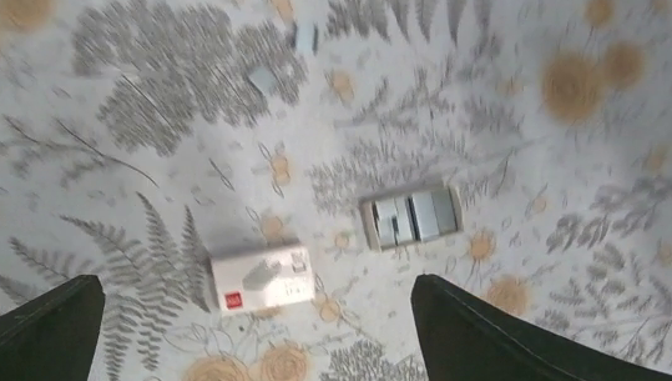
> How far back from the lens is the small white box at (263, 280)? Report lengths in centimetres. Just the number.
29.1
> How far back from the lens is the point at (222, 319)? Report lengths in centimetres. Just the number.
30.1
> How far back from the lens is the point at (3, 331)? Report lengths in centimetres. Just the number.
9.0
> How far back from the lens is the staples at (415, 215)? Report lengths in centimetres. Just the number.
32.3
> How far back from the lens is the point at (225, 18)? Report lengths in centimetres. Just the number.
30.6
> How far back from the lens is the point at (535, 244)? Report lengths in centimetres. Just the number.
35.9
